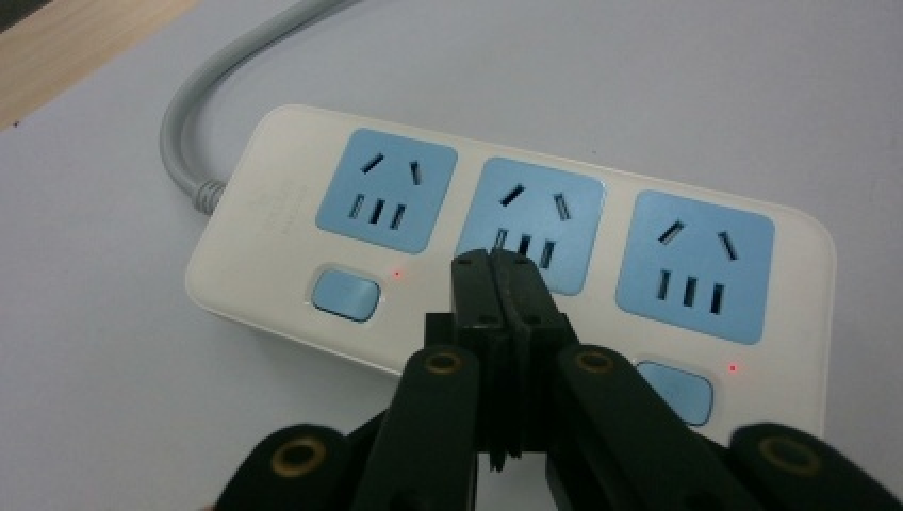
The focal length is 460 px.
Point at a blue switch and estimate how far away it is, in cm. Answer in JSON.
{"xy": [346, 292], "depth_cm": 12.4}
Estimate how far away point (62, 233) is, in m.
0.18
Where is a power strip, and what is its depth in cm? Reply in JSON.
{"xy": [688, 271], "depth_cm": 11.5}
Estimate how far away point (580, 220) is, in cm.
12.2
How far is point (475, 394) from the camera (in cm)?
6.3
